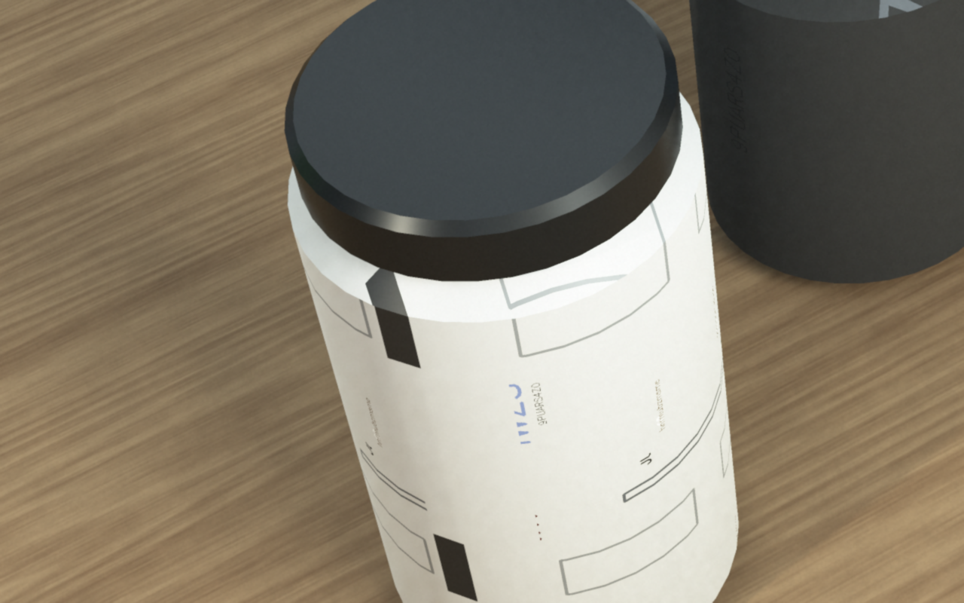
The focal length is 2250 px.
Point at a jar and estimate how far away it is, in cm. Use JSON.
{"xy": [519, 298], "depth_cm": 39.1}
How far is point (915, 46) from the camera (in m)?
0.48
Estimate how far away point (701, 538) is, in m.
0.46
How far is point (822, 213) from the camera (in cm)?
52.1
